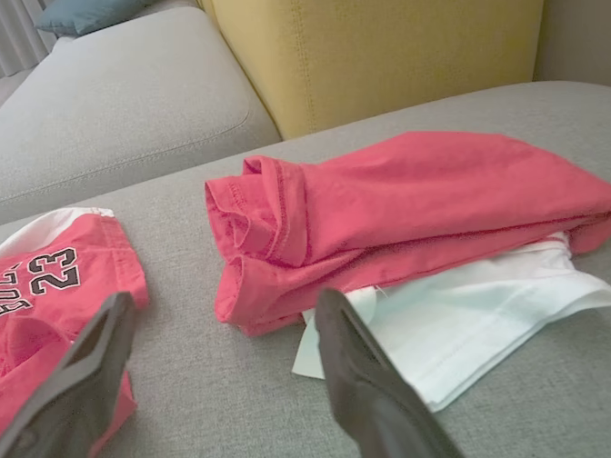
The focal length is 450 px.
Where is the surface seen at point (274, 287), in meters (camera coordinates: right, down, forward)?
(-0.014, 0.027, 0.203)

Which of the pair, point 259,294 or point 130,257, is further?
point 130,257

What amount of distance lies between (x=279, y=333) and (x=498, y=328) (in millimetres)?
103

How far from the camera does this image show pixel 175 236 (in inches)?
12.67

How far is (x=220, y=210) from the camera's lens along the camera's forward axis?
249 millimetres

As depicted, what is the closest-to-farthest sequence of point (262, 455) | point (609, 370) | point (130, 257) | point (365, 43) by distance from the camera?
point (262, 455) < point (609, 370) < point (130, 257) < point (365, 43)

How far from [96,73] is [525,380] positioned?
93.0 centimetres

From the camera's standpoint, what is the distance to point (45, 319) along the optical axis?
0.743 feet

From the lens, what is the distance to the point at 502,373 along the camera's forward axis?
8.28 inches

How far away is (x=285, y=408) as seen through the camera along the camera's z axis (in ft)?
0.660

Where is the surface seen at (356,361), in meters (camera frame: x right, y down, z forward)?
(0.009, 0.025, 0.086)

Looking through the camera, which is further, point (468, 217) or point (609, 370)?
point (468, 217)

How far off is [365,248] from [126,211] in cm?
23.2

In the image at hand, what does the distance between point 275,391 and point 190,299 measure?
8.5 cm

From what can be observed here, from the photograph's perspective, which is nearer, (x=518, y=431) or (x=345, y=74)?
(x=518, y=431)

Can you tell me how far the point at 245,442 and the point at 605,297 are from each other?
162 millimetres

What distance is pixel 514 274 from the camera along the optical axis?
23.7cm

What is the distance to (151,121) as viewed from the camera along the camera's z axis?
0.625 meters

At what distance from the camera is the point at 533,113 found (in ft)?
1.375

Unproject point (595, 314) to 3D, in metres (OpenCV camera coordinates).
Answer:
(0.133, 0.041, 0.232)

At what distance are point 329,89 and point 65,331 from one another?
1.419 feet

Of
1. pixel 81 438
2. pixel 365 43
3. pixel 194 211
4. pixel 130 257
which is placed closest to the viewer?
pixel 81 438

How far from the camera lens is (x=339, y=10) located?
50.8 cm
